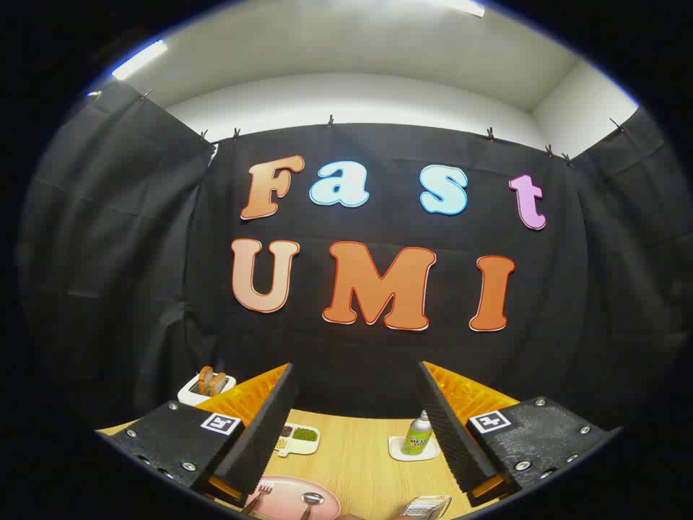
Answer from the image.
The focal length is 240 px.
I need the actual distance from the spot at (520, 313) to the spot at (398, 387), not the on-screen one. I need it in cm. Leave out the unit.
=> 54.0
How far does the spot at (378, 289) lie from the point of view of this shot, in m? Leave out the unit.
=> 0.760
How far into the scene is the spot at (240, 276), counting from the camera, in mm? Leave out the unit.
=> 852
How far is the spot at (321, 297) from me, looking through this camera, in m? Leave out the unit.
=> 0.791
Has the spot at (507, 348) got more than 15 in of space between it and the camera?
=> Yes.
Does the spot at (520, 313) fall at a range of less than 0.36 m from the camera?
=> No.
